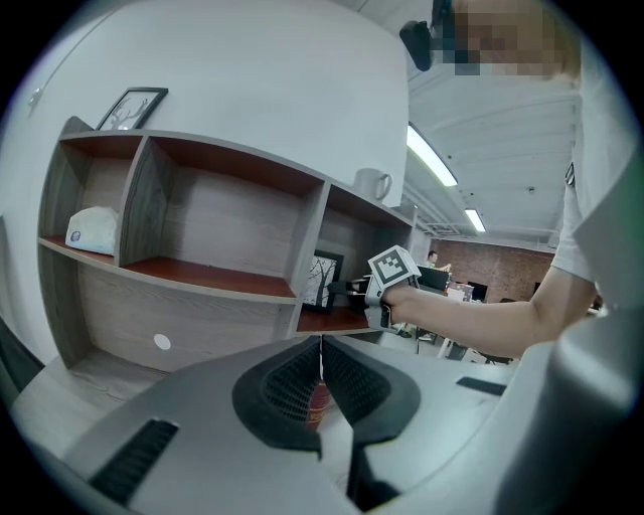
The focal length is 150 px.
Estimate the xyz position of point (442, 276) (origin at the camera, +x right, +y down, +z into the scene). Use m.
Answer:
(1.717, 0.260, 1.828)

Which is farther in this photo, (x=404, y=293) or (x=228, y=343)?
(x=228, y=343)

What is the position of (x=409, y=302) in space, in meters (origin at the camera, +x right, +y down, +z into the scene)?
(0.164, 0.083, 0.257)

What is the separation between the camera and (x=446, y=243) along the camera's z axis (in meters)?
3.800

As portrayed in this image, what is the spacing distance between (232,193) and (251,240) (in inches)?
4.46

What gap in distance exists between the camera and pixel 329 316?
14.33 inches

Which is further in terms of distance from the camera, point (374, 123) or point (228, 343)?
point (374, 123)

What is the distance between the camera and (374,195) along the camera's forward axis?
1.077 feet

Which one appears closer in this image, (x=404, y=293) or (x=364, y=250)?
(x=404, y=293)

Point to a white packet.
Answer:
(92, 229)

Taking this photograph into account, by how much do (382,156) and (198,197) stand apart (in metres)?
0.555

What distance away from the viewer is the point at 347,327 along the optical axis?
32.7cm

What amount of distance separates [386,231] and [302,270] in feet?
0.988

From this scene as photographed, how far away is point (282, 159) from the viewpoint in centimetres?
20.9

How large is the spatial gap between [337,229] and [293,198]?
0.146 metres

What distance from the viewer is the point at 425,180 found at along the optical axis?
7.321 ft

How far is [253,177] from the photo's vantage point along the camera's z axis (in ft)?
0.910

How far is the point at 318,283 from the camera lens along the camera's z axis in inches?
14.95
